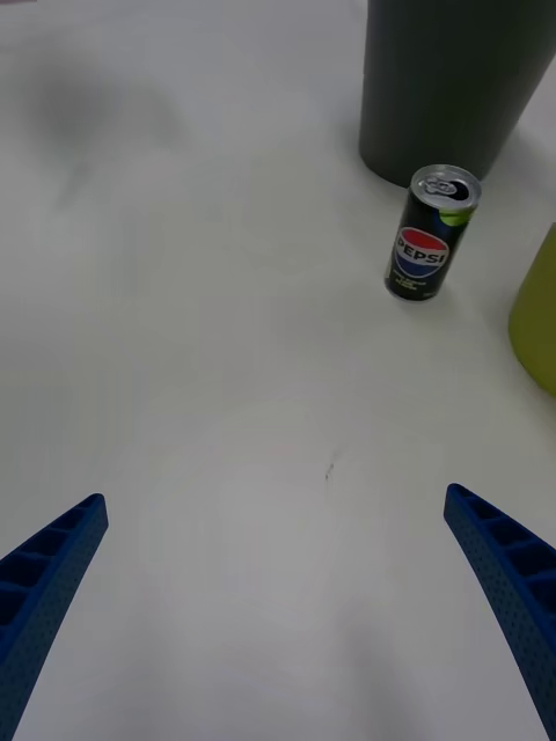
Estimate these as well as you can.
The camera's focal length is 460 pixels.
The can at (x=437, y=210), length end to end? 111 mm
In this image, is the can at (x=437, y=210) narrower than 30 mm? (Y/N) N
